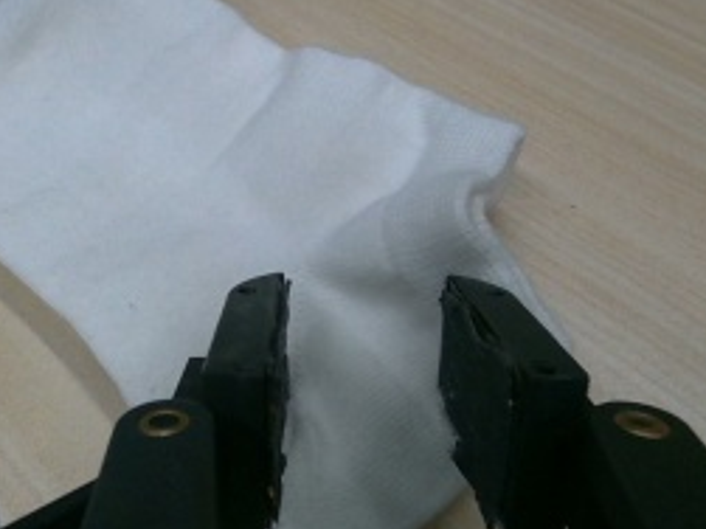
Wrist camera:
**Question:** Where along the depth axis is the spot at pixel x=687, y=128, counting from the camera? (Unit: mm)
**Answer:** 144mm

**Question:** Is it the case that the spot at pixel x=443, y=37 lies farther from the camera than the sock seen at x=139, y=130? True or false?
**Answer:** true

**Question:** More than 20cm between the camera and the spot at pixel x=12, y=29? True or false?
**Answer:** false

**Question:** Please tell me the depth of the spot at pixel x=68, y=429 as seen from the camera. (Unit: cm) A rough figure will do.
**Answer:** 11cm

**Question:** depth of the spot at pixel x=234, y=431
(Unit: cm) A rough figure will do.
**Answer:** 7cm

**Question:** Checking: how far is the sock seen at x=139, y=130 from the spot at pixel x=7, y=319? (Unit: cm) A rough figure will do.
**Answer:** 5cm

